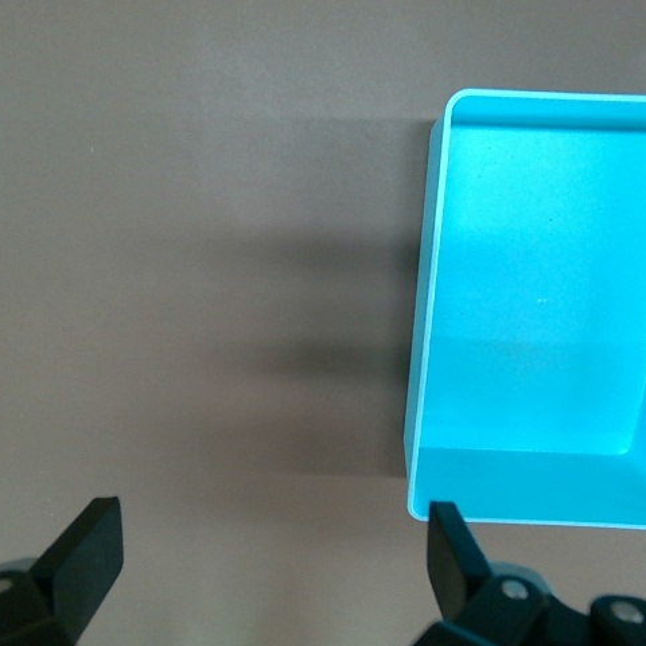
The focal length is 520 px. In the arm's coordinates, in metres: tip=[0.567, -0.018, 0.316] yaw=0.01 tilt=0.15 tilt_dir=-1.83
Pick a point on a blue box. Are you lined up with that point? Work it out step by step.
Blue box: at (420, 404)
Spot straight below the gripper: (312, 299)
Offset right in the image ≈ 0.083 m
Offset up in the image ≈ -0.061 m
Image right, in the arm's axes = (cos(yaw), sin(yaw)) = (cos(0.01), sin(0.01)) = (1.000, 0.010)
Image up, in the arm's axes = (-sin(yaw), cos(yaw)) = (-0.010, 1.000)
Move = offset right · image right + offset up · image up = 0.083 · (1.000, 0.010) + (-0.061) · (-0.010, 1.000) = (0.084, -0.060) m
Goal = tip + move = (0.567, -0.018) + (0.084, -0.060) = (0.651, -0.078) m
Length of the move = √(0.084² + (-0.060)²) = 0.103 m
Lined up (within 0.02 m)? 0.103 ≥ 0.02, so no
